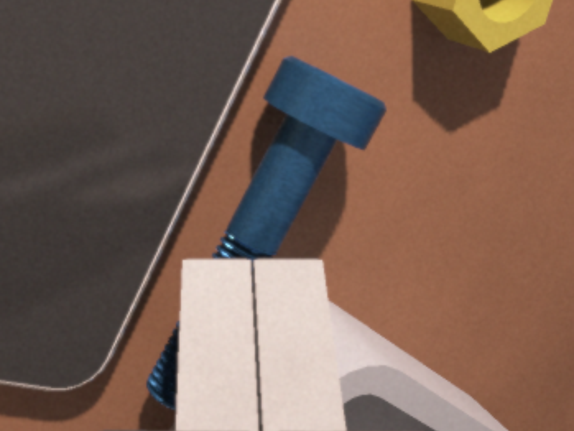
**Camera distance of the bolt at (283, 176)? No need to be exact. Don't use digits.**
Fourteen centimetres

**Camera distance of the surface at (374, 56)? No need to be exact. Don't use digits.**
Sixteen centimetres

**The surface at (374, 56) - right of the hand or not?**
Yes

